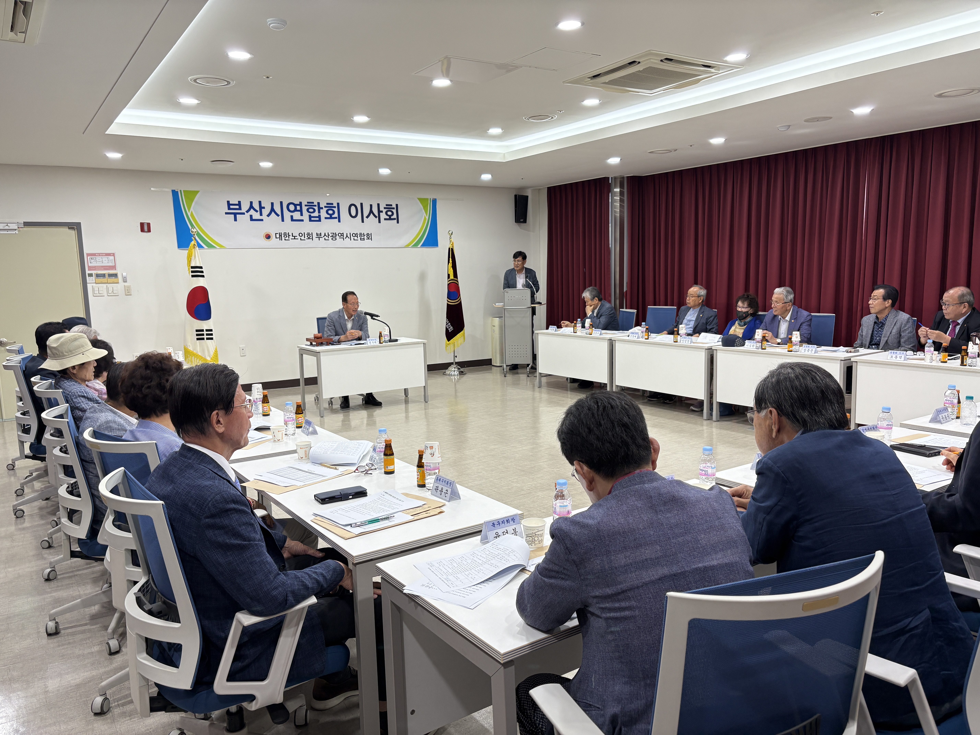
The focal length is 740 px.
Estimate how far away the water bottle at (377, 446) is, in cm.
300.6
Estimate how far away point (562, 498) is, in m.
2.20
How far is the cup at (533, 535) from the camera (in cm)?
213.5
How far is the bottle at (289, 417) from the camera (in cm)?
371.5
